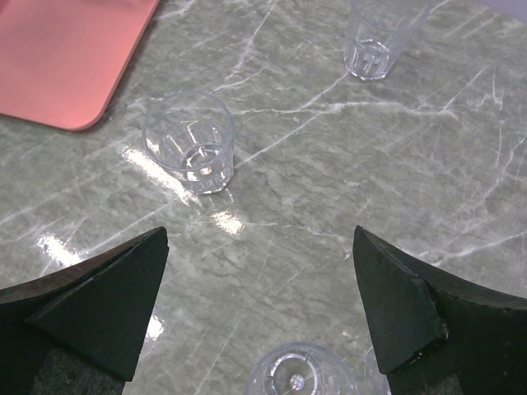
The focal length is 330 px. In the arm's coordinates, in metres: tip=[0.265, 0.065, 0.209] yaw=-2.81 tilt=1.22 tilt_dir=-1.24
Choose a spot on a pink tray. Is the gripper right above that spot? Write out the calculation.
Pink tray: at (67, 49)
Going straight down, the gripper lands at: (268, 278)
Error right in the image ~ -0.273 m
Error up in the image ~ 0.299 m
Image right, in the arm's axes = (cos(yaw), sin(yaw)) = (cos(-2.81), sin(-2.81)) = (-0.946, -0.326)
Image up, in the arm's axes = (-sin(yaw), cos(yaw)) = (0.326, -0.946)
Move = error right * image right + error up * image up = -0.273 * (-0.946, -0.326) + 0.299 * (0.326, -0.946) = (0.356, -0.194) m
New position = tip + move = (0.265, 0.065) + (0.356, -0.194) = (0.621, -0.129) m
Length of the move = sqrt(0.356**2 + (-0.194)**2) = 0.405 m
Lined up (within 0.02 m)? 0.405 >= 0.02, so no
